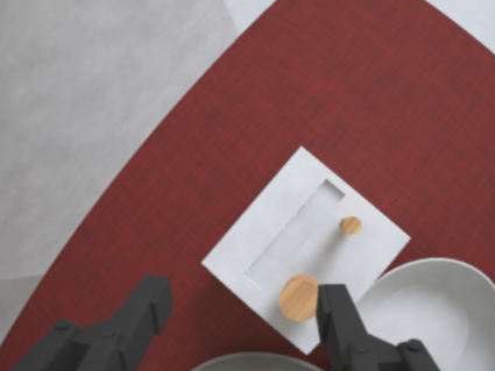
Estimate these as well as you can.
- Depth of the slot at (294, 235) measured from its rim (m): 0.004
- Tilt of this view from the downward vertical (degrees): 13
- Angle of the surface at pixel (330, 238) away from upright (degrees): 90
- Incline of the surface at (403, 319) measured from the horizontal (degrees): 0
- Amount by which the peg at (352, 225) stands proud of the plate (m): 0.048
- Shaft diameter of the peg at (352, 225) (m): 0.010
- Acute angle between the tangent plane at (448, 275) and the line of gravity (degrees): 44
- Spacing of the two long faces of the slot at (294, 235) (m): 0.017
